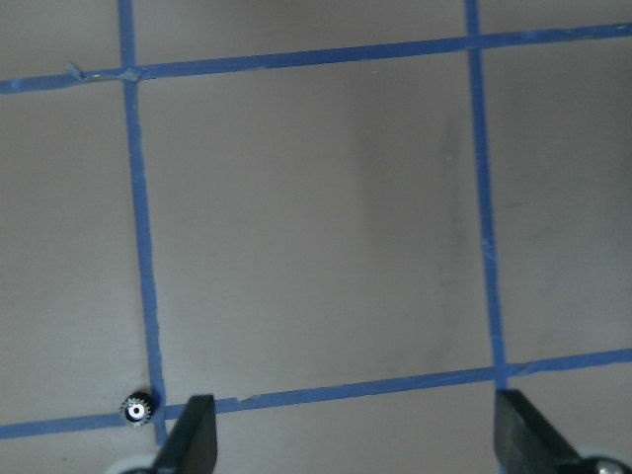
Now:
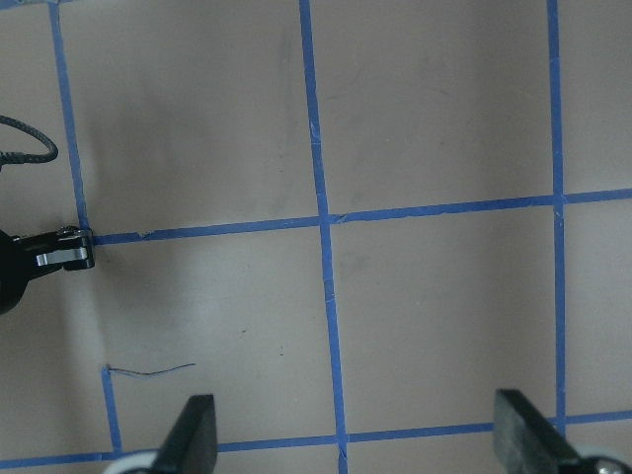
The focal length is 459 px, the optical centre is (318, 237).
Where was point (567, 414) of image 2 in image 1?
out of view
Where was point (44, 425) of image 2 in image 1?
out of view
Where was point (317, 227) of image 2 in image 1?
[490, 382]
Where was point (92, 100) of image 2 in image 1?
[179, 212]
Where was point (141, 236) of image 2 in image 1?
[241, 403]
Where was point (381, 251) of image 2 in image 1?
[578, 411]
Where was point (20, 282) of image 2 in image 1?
moved
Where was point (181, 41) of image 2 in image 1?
[308, 133]
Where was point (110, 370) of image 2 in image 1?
out of view
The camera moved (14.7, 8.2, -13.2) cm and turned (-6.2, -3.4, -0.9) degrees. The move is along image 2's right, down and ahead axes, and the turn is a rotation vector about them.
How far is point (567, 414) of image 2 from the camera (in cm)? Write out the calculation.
Match in image 1: out of view, so can't triangulate
Depth ≈ 49.6 cm
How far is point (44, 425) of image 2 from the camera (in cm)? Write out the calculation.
Match in image 1: out of view, so can't triangulate
Depth ≈ 50.3 cm
